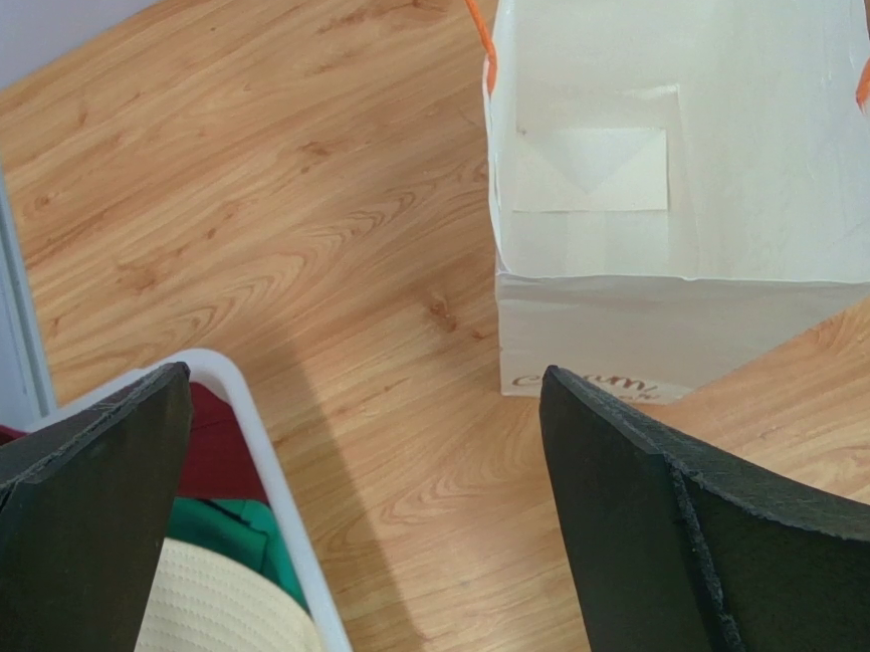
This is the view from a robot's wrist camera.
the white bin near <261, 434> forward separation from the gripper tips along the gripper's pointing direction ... 108mm
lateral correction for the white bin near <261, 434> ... left by 63mm
